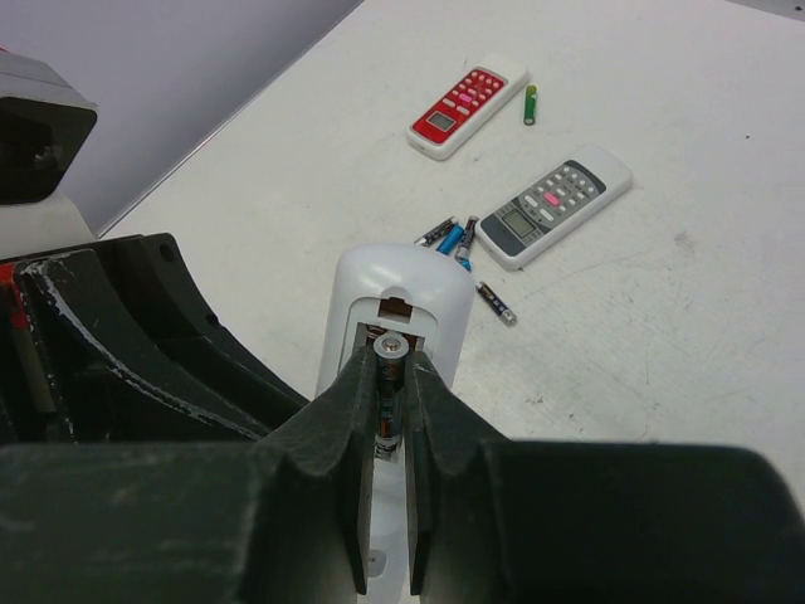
Question: How much length does the white remote control at 530,223 have? A rough figure will do. Write numbers in words.
Answer: Thirteen centimetres.

